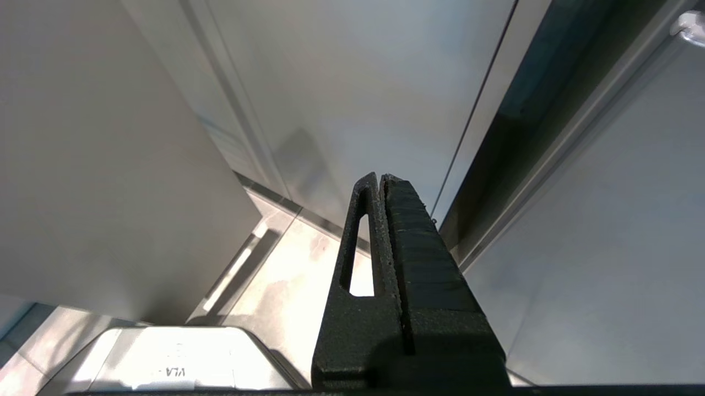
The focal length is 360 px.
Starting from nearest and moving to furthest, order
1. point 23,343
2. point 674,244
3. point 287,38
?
point 674,244 → point 287,38 → point 23,343

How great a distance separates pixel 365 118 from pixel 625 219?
0.276 m

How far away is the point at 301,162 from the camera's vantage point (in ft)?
2.060

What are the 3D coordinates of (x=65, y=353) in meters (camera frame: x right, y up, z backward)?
(-0.677, -0.357, -0.824)

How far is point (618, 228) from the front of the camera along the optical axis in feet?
0.991

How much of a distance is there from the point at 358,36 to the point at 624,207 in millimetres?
269

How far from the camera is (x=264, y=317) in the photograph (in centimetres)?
84.1

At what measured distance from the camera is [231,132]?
0.681 meters

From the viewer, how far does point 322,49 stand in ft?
1.198

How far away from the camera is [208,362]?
22.30 inches

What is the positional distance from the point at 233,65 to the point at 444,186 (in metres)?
0.326

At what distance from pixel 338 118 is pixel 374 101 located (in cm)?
7.5

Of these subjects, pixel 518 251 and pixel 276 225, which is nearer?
pixel 518 251

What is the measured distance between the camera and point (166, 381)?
563 millimetres

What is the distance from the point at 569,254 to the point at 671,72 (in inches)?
8.70

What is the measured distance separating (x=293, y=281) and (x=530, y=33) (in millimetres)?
754

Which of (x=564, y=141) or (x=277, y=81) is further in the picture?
(x=277, y=81)

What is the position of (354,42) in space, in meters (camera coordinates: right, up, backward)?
(0.000, 0.150, -0.335)

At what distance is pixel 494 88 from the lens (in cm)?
30.7

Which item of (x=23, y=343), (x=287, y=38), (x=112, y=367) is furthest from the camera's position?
(x=23, y=343)

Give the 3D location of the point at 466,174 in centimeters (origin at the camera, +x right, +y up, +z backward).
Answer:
(13.5, 3.2, -42.7)

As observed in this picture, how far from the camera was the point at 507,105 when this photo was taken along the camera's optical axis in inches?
12.78

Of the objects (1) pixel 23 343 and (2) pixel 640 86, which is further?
(1) pixel 23 343
